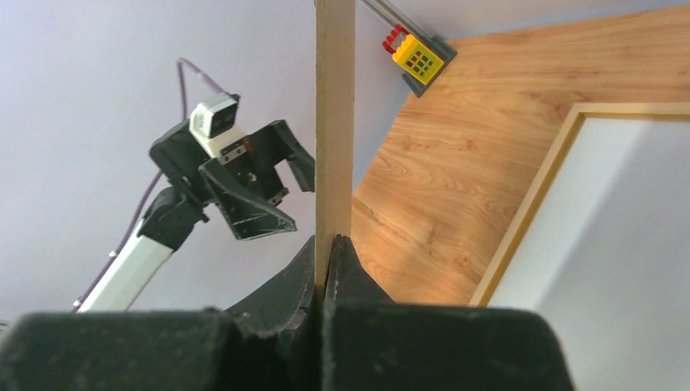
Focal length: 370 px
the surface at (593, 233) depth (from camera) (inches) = 17.5
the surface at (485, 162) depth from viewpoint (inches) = 25.0
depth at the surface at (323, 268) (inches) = 4.2
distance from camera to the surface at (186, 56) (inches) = 30.2
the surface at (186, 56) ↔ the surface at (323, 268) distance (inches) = 31.5
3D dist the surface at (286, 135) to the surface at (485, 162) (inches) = 13.8
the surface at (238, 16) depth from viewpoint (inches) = 30.9
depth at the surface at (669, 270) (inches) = 14.8
